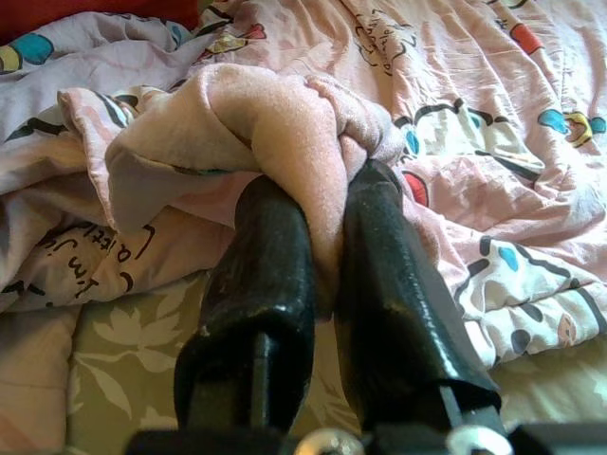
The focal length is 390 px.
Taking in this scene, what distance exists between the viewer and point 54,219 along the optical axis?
0.281m

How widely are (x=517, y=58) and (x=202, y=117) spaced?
641 mm

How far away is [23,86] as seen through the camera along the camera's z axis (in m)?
0.342

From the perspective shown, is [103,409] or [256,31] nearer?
[103,409]

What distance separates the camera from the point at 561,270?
0.347m

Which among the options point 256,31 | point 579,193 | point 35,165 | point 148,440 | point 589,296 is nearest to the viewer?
point 148,440

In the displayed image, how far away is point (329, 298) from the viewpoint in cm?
6.5

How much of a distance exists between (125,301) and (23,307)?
0.228ft

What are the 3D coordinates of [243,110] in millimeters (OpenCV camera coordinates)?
(-12, -23, 76)

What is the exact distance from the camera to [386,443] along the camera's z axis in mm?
57

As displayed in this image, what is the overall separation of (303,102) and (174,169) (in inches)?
1.48

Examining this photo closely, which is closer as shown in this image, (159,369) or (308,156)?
(308,156)

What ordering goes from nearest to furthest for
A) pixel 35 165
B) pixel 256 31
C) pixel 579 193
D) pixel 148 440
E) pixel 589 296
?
pixel 148 440, pixel 35 165, pixel 589 296, pixel 579 193, pixel 256 31

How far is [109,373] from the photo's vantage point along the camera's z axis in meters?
0.290

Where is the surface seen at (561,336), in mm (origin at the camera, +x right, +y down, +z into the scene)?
(223, 95, 319)

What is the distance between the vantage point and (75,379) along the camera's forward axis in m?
0.286

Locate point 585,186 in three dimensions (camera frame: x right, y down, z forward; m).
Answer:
(0.324, -0.045, 0.423)

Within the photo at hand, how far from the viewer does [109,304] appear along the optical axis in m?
0.313

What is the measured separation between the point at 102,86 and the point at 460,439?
44.2 cm

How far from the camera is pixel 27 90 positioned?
339mm

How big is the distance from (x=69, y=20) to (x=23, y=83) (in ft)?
0.414

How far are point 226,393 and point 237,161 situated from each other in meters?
0.046

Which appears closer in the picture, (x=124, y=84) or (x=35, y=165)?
(x=35, y=165)
